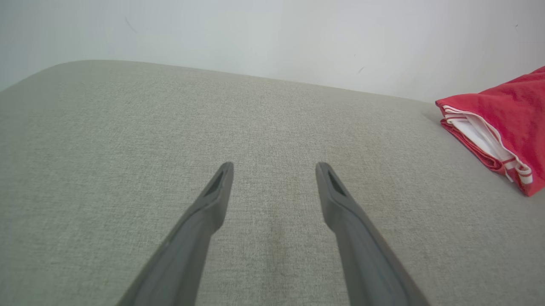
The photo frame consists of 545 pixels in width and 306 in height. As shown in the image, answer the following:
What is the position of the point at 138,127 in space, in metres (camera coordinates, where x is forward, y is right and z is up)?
(0.208, -0.134, 0.019)

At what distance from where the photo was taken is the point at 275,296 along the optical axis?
123 millimetres

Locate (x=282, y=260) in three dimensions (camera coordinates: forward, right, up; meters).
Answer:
(0.137, 0.009, -0.077)

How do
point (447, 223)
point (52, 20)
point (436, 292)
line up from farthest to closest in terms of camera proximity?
point (52, 20)
point (447, 223)
point (436, 292)

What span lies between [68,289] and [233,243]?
0.097 m

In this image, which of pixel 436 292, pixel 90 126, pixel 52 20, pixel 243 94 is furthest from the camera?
pixel 52 20

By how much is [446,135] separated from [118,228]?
407 mm

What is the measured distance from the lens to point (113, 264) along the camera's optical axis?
12.1cm

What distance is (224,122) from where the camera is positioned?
231 millimetres

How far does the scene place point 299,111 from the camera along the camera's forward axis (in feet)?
0.896

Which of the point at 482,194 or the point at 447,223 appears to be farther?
the point at 482,194

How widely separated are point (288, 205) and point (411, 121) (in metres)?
0.267

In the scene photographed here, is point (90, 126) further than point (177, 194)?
Yes

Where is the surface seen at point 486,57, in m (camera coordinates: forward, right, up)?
(0.528, 0.602, 0.247)

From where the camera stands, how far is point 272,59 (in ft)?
1.666

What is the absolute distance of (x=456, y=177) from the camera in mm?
225

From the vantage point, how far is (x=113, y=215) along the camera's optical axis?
0.141m

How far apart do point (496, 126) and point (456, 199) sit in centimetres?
16.3

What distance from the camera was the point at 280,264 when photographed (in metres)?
0.135

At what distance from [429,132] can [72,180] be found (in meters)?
0.419

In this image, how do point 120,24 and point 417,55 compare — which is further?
point 417,55

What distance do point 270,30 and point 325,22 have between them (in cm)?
12.7

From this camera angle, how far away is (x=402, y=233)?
163 mm
